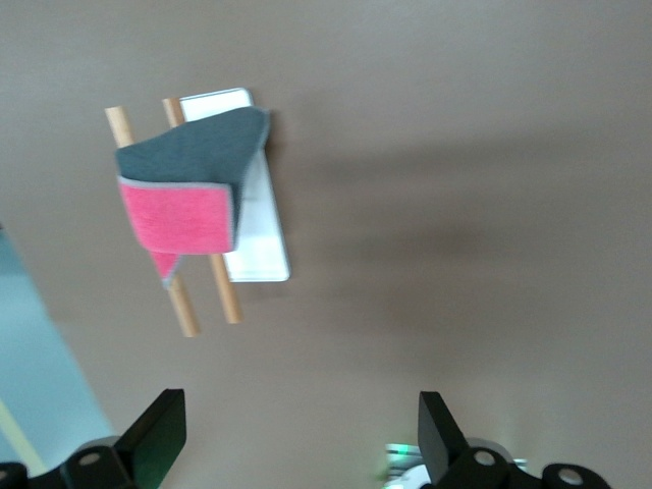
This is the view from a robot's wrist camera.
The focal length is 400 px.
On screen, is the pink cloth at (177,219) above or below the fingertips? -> Above.
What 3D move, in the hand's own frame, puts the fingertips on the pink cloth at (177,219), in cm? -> Left by 13 cm / up by 7 cm / forward by 21 cm.
